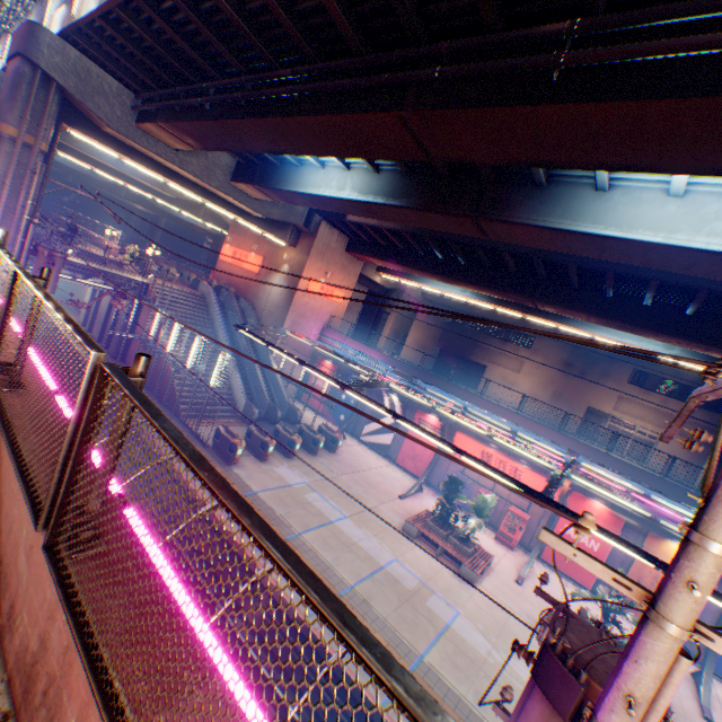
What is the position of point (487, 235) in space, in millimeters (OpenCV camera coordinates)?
(4963, -4919, 14117)

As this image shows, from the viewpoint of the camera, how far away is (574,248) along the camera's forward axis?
1221cm

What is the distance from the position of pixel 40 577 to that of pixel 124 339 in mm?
25301

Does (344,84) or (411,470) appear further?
(411,470)

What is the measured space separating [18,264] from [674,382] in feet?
150

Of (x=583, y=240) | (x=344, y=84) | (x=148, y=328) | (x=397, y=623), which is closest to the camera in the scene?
(x=344, y=84)

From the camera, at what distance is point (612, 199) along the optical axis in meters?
10.5

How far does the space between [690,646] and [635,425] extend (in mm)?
23022

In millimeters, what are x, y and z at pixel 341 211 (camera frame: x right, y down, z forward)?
(-1039, -7867, 19000)

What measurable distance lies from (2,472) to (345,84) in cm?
1039

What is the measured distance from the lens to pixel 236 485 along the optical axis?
16344 mm

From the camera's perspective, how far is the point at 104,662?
1602 mm

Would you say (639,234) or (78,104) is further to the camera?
(78,104)

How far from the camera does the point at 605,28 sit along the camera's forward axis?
591 cm

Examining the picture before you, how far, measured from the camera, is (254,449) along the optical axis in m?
19.8

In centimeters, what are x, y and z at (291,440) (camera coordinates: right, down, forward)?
(-403, 462, 2098)

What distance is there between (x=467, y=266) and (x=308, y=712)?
23451mm

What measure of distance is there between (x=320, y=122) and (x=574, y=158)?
22.5ft

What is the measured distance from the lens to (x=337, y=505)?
58.9 feet

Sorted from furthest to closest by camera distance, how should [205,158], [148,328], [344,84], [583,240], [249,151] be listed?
[148,328]
[205,158]
[249,151]
[583,240]
[344,84]

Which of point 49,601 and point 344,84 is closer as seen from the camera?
point 49,601

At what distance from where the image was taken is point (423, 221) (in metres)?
15.5

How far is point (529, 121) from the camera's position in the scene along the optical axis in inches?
281
